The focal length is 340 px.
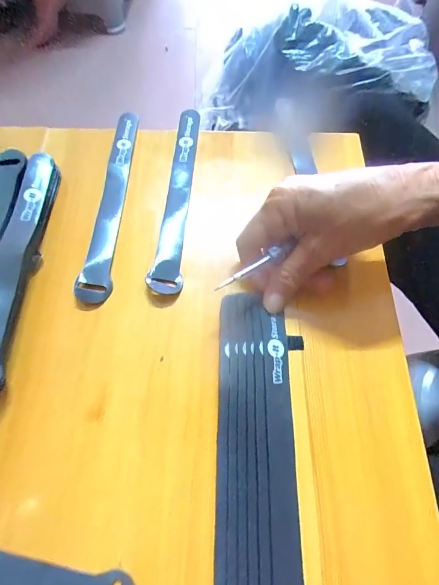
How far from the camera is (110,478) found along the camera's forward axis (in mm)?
208

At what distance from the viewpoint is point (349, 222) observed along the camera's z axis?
0.677 feet

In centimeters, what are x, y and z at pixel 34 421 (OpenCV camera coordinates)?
(-11.8, 8.3, 21.7)

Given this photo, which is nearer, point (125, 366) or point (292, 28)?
point (125, 366)

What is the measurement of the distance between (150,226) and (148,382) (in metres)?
0.133

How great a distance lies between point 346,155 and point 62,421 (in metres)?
0.345

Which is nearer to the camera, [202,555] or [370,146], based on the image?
[202,555]

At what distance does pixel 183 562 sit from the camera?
196mm

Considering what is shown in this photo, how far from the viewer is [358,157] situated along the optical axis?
347 mm

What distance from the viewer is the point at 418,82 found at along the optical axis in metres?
0.735

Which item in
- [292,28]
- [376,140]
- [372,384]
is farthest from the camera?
[376,140]

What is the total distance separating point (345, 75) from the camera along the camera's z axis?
2.316ft

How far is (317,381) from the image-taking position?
23.8 centimetres

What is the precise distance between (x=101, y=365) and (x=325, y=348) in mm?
161

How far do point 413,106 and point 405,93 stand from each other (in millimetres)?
45

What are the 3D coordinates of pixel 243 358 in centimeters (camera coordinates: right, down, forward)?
(1.7, 4.6, 23.7)

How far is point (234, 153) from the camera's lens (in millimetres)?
341

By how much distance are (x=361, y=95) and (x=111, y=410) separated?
792 millimetres

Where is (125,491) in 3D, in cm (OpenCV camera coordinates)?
(-5.7, 12.0, 20.7)

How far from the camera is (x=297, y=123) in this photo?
2.721ft

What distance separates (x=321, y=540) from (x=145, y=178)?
0.983 ft

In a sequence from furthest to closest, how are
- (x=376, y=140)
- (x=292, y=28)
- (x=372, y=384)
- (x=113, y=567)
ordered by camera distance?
(x=376, y=140)
(x=292, y=28)
(x=372, y=384)
(x=113, y=567)

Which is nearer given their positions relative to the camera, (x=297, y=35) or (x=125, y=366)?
(x=125, y=366)
